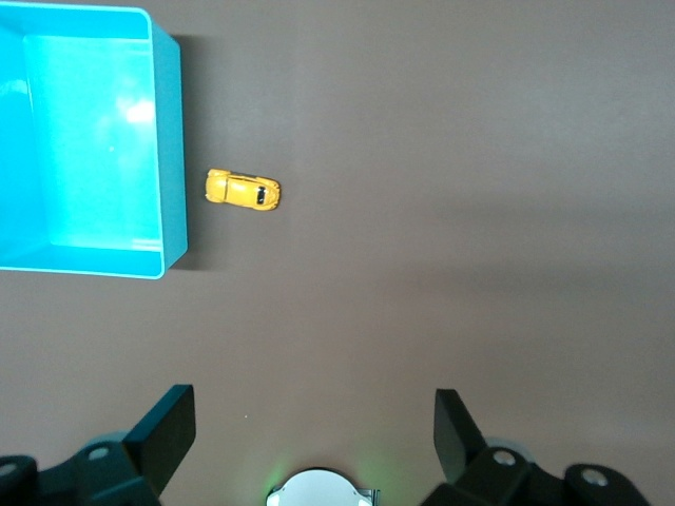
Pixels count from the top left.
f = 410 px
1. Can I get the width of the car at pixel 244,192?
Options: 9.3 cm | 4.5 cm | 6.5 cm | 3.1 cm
4.5 cm
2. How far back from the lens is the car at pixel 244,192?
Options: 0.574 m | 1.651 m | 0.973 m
0.574 m
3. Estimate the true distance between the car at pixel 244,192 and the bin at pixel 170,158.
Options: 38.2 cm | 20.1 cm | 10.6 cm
10.6 cm
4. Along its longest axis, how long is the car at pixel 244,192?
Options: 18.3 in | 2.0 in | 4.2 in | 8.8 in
4.2 in
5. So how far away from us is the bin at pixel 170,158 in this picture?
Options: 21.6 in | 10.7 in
21.6 in
